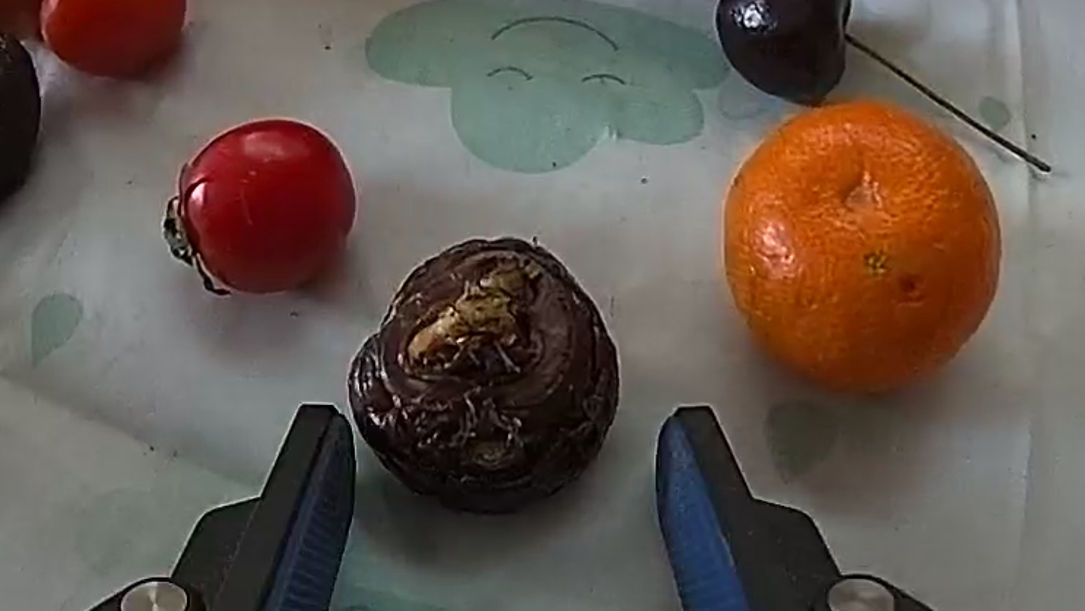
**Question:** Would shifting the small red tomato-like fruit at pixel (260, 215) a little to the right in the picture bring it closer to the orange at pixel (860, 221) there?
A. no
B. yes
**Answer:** B

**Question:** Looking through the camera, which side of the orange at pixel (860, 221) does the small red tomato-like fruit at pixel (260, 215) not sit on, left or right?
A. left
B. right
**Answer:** B

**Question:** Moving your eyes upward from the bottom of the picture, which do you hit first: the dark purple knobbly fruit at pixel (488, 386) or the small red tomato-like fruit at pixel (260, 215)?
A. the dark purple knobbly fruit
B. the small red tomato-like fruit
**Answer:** A

